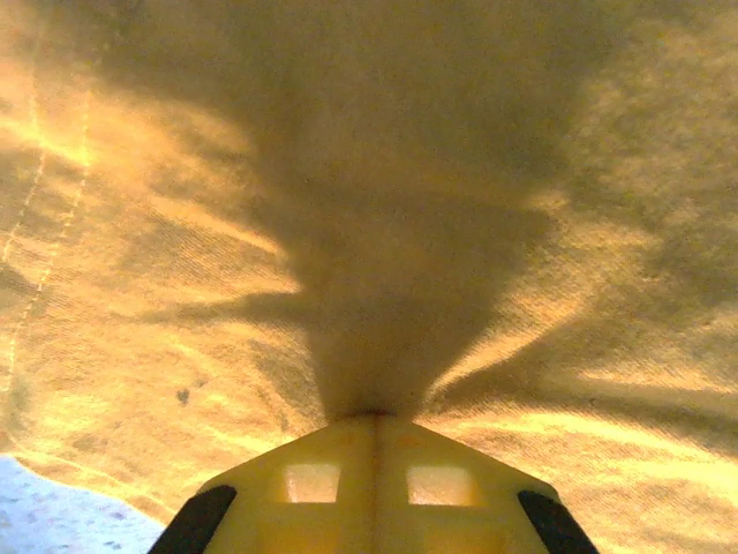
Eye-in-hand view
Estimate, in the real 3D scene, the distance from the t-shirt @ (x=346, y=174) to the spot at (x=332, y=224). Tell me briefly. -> Roughly 0.8 centimetres.
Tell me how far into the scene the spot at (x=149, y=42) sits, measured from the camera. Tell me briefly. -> I'd say 6.4 centimetres.
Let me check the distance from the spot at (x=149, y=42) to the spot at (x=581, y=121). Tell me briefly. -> Just about 6.2 centimetres.
